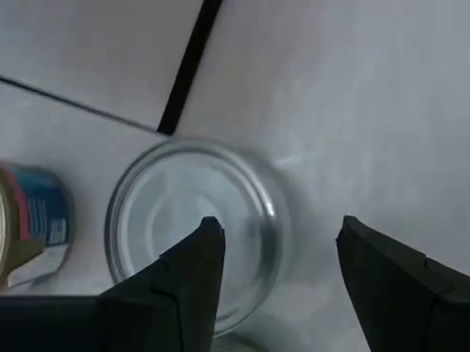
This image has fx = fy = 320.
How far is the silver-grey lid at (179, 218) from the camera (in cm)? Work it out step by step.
True span ≈ 8.8 cm
Endpoints: (119, 185), (277, 272)
Apparent span = sqrt((277 - 119)^2 + (272 - 185)^2) = 180 px
Depth = focal length * true span / apparent span = 320 * 8.8 / 180 = 15.6 cm
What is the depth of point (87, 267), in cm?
18.6
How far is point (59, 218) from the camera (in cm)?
18.5
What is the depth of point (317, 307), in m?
0.144
